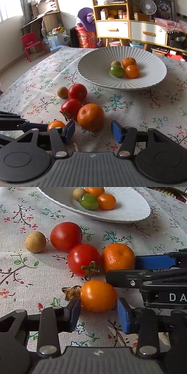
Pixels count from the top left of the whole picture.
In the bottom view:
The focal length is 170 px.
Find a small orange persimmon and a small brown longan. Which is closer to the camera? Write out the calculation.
Small orange persimmon: pixel (98, 296), depth ≈ 14.6 cm
Small brown longan: pixel (35, 242), depth ≈ 17.5 cm
Comparison: 14.6 < 17.5
Answer: small orange persimmon
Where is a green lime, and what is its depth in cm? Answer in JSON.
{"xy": [89, 201], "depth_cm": 26.2}
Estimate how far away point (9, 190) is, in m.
0.255
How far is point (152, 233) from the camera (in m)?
0.296
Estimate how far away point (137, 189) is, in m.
0.447
